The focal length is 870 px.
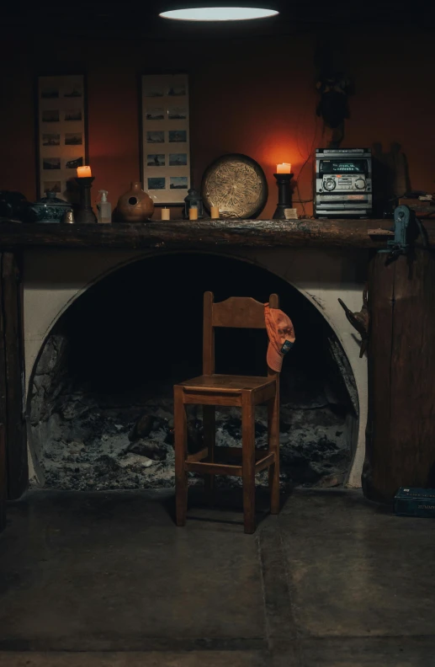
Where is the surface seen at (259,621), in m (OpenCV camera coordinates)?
(0.16, 1.08, 3.29)

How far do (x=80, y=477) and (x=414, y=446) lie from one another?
2.02m

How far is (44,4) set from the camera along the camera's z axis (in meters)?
4.71

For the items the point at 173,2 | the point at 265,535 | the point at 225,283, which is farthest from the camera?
the point at 225,283

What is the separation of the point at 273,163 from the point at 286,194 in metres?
0.25

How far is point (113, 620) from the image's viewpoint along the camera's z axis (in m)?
3.29

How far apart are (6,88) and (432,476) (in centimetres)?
329

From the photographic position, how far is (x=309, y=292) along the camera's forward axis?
484 centimetres

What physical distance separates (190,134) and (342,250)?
1.16 m

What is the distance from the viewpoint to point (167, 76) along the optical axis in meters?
5.10

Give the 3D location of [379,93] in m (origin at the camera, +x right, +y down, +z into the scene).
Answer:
(0.93, -1.38, 5.01)

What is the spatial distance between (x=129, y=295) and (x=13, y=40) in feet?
5.92

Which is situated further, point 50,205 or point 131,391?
point 131,391

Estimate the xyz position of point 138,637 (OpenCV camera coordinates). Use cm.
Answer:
(-29, 110, 315)

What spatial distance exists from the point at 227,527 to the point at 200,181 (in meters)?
2.03

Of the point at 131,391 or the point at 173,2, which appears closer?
the point at 173,2

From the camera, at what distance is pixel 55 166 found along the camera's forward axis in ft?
17.0

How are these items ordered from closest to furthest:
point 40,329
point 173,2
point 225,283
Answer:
point 173,2 < point 40,329 < point 225,283

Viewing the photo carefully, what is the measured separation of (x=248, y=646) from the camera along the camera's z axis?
3.10 metres

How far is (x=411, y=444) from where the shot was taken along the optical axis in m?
4.59

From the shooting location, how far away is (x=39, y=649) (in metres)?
3.08

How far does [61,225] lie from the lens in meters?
4.75

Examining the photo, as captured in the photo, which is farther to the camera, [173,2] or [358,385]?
[358,385]
